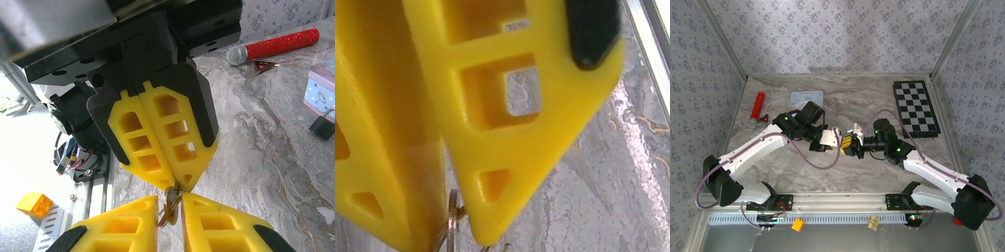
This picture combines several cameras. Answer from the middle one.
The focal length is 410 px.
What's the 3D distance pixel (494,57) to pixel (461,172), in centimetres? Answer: 1.9 centimetres
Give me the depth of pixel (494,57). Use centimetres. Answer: 5.6 centimetres
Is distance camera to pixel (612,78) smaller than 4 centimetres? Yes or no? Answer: No
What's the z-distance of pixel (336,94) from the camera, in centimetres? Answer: 6.1 centimetres
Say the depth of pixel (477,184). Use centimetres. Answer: 6.5 centimetres
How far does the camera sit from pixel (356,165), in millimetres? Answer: 65 millimetres
